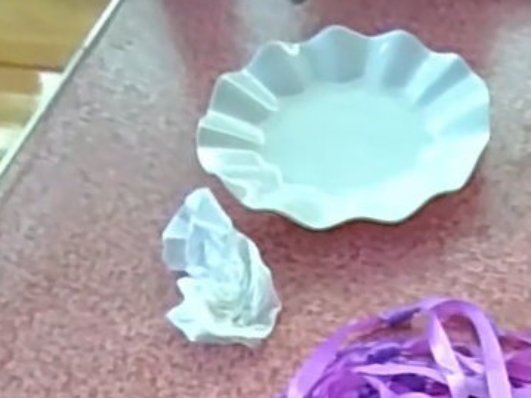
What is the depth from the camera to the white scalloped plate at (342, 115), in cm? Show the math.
Opposite edges: (196, 130), (490, 130)
True size parallel to the image plane ≈ 19.7 cm
Size in the image = 490 − 196 = 294 px
Focal length ≈ 830 px
Depth = focal length × true size / size in the image = 830 × 19.7 / 294 = 55.6 cm
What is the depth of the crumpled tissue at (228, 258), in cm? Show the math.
Opposite edges: (206, 187), (206, 343)
True size parallel to the image plane ≈ 9.1 cm
Size in the image = 343 − 187 = 156 px
Depth = focal length × true size / size in the image = 830 × 9.1 / 156 = 48.4 cm
